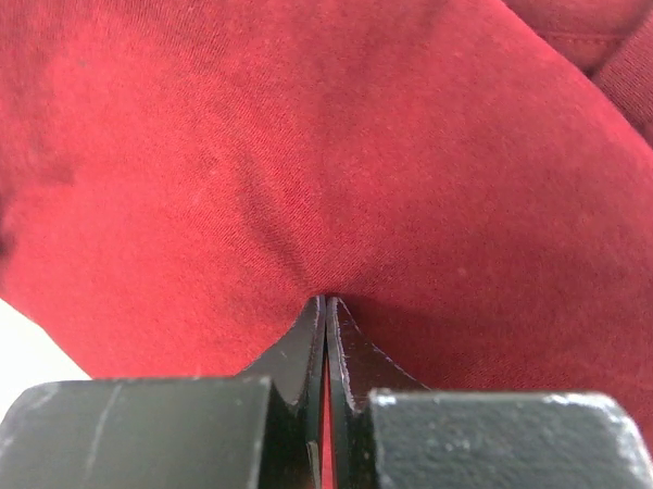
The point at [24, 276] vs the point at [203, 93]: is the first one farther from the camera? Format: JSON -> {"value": true}
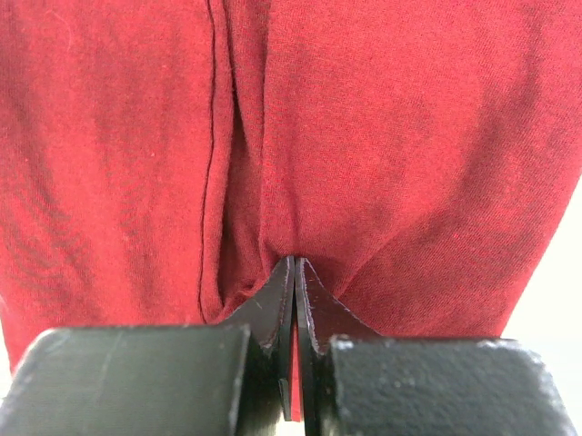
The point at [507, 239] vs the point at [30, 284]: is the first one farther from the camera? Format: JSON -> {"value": false}
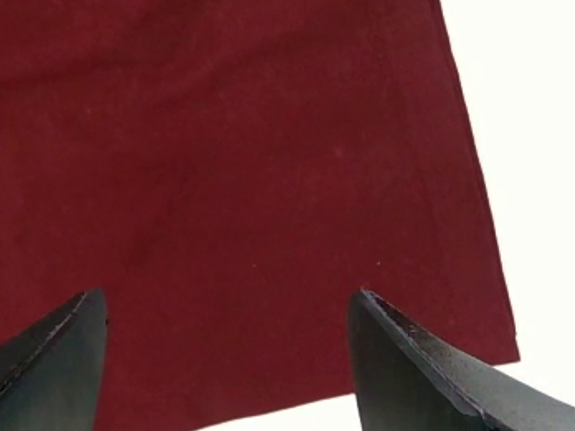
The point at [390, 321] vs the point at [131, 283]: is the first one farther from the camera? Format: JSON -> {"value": false}
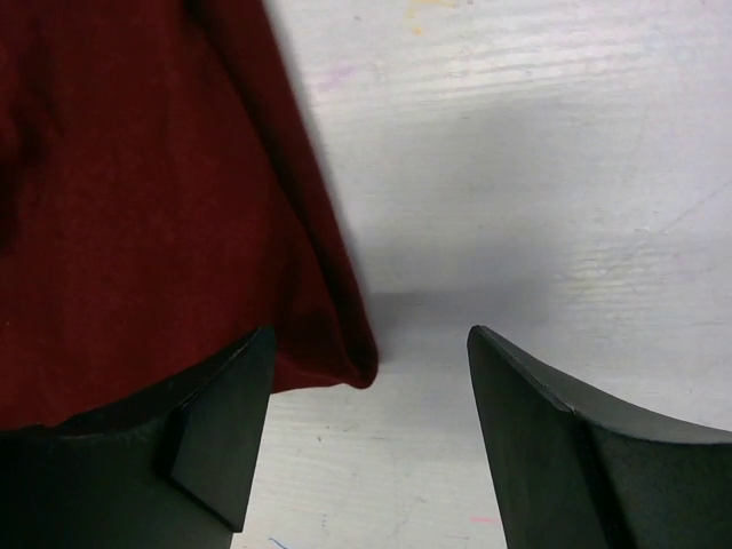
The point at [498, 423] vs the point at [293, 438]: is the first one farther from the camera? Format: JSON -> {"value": false}
